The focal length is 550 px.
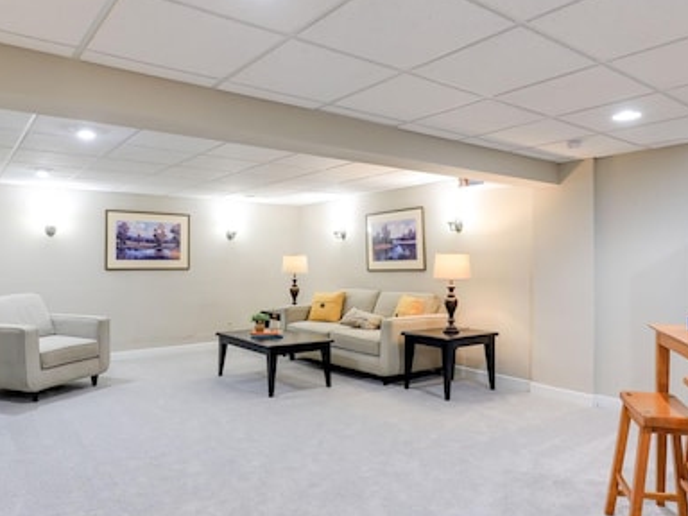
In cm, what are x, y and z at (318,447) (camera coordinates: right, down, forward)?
(-17, 129, 376)

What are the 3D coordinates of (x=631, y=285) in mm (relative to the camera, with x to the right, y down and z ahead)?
(2411, 233, 4585)

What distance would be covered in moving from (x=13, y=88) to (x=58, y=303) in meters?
5.01

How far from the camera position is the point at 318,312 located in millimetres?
7233

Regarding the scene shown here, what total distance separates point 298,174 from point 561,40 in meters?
3.91

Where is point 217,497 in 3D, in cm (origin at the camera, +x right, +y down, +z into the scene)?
(-68, 128, 298)

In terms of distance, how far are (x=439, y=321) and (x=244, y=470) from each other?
3.17 meters

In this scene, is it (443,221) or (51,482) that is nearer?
(51,482)

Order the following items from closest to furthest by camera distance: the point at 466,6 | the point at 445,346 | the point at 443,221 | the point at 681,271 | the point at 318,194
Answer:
the point at 466,6 → the point at 681,271 → the point at 445,346 → the point at 443,221 → the point at 318,194

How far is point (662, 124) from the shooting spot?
3.67 m

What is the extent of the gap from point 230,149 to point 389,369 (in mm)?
2657

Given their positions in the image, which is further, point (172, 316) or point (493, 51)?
point (172, 316)

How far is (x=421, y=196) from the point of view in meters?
6.67

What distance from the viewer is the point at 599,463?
3410 millimetres

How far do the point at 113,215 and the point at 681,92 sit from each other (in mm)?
6428

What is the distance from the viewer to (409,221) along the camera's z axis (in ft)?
22.3

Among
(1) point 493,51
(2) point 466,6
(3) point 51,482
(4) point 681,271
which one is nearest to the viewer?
(2) point 466,6

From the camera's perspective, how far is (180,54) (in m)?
2.55

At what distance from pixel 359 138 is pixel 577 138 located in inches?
66.3

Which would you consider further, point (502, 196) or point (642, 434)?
point (502, 196)

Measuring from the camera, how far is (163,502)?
2.92 m

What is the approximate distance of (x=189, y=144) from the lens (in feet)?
14.8

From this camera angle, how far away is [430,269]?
657 cm
